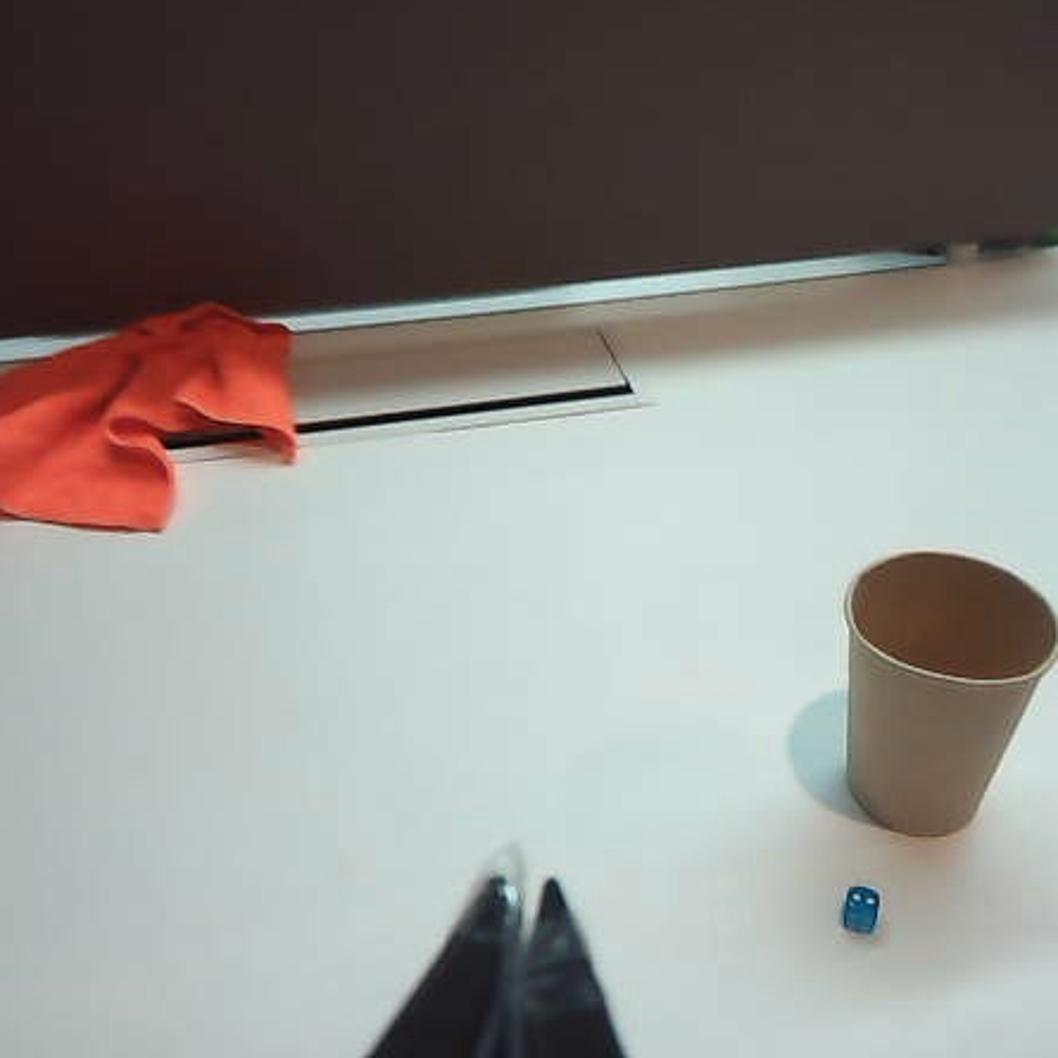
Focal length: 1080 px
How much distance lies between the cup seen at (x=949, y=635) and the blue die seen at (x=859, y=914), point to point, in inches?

about 4.5 in

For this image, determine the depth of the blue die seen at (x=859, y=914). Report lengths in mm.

about 386 mm

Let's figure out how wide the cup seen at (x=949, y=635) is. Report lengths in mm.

about 64 mm

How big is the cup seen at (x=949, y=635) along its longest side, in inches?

about 4.2 in

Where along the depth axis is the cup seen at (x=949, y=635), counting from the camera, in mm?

about 435 mm

